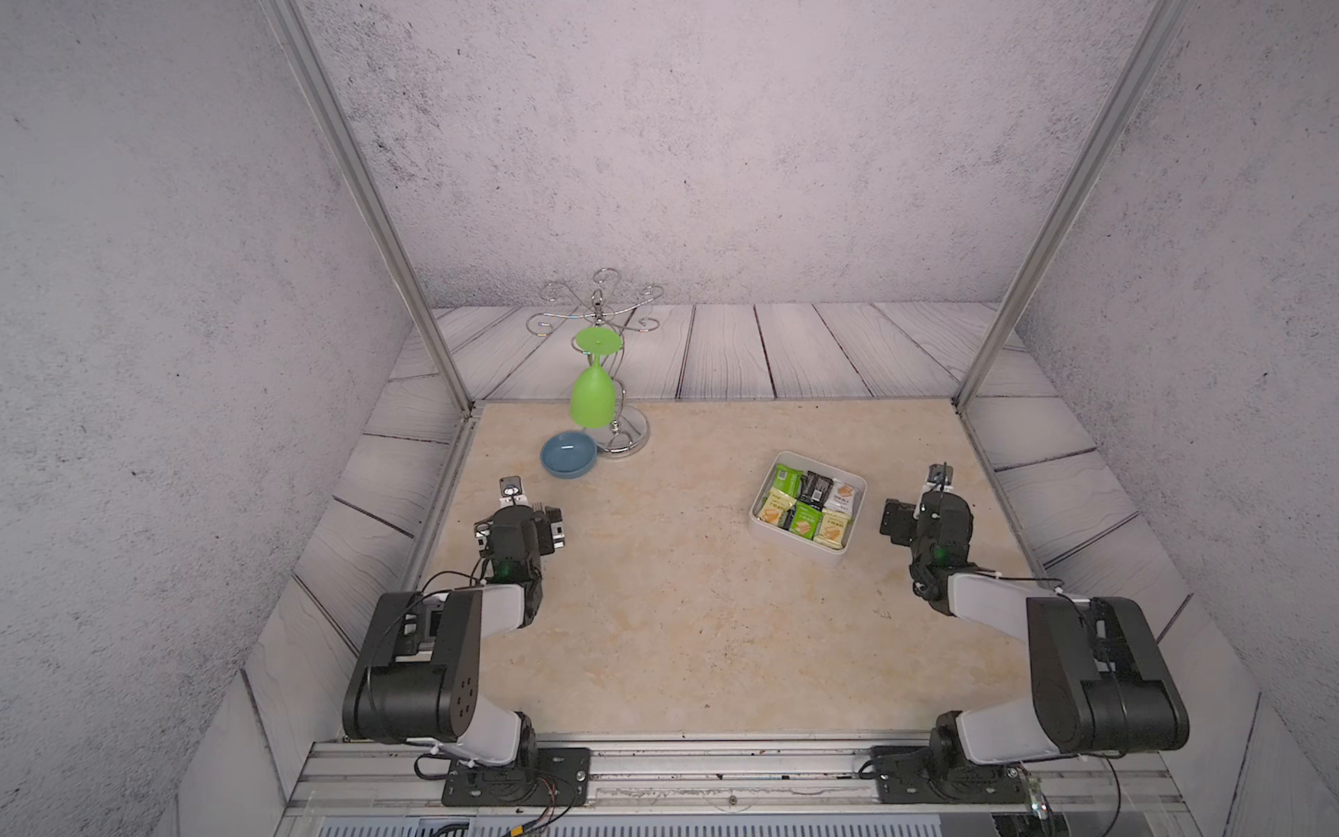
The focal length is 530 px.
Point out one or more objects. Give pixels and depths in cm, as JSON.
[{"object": "green plastic wine glass", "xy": [592, 400], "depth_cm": 93.2}, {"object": "silver wire glass rack", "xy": [623, 437], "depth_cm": 118.6}, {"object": "left aluminium frame post", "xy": [408, 277], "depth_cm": 99.9}, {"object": "blue ceramic bowl", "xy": [568, 454], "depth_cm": 111.6}]
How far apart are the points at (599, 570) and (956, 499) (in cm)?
60.4
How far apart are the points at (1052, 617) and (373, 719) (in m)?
0.596
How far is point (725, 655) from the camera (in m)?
0.863
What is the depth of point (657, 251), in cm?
99.5
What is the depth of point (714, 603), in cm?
92.1
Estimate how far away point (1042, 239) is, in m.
0.958
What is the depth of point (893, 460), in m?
1.134
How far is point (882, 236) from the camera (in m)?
0.977
